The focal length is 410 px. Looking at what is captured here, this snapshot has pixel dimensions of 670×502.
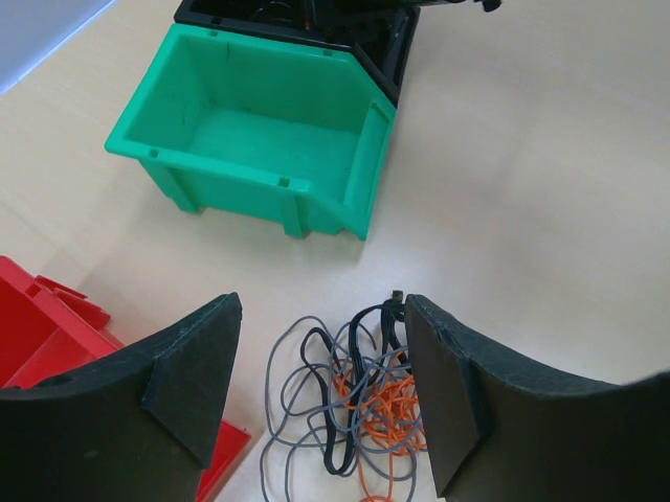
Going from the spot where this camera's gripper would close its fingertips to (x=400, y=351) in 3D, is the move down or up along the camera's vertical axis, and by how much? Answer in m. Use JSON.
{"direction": "down", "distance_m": 0.048}

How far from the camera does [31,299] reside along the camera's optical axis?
231 mm

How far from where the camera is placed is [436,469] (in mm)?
106

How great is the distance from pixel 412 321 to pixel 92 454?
9.6 centimetres

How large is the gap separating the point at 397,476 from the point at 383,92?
27.9 centimetres

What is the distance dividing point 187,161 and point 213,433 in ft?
0.635

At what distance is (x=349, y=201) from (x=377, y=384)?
12.7cm

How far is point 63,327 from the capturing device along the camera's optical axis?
22.4cm

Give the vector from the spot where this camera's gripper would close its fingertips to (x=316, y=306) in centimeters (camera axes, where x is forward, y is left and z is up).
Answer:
(15.8, 1.0, -2.1)

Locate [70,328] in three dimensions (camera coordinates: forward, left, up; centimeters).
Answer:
(22.4, 14.8, -4.0)

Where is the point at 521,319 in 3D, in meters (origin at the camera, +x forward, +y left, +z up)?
(0.302, -0.136, -0.046)

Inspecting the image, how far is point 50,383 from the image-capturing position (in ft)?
0.237

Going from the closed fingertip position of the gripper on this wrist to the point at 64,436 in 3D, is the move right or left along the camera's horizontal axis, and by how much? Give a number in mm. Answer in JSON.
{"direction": "left", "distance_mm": 31}

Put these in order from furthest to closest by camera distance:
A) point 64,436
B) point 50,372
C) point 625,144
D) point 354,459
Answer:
point 625,144, point 50,372, point 354,459, point 64,436

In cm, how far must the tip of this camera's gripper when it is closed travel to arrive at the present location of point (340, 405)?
14.9

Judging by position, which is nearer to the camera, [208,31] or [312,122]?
[208,31]

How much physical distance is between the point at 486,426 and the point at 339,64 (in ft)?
0.930

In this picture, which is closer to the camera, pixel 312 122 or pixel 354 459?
pixel 354 459

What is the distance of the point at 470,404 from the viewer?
0.078 m

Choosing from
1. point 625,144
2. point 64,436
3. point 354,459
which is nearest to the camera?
point 64,436

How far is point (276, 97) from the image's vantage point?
13.54 inches

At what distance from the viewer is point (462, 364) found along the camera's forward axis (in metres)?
0.083

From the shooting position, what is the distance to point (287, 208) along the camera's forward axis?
287 mm

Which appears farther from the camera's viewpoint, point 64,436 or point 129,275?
point 129,275

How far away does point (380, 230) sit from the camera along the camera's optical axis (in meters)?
0.329

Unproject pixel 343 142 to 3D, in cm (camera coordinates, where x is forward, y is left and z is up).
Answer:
(35.7, -0.5, 10.0)

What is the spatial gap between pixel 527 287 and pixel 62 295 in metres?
0.320
